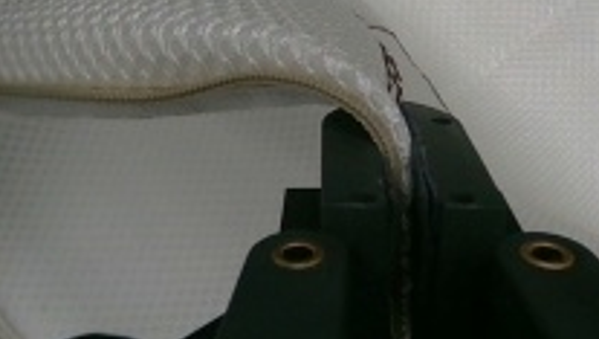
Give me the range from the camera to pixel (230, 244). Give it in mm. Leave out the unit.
215

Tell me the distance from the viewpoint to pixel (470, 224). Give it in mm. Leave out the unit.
78

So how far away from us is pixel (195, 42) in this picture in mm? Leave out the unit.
117

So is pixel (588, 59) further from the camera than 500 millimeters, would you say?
No

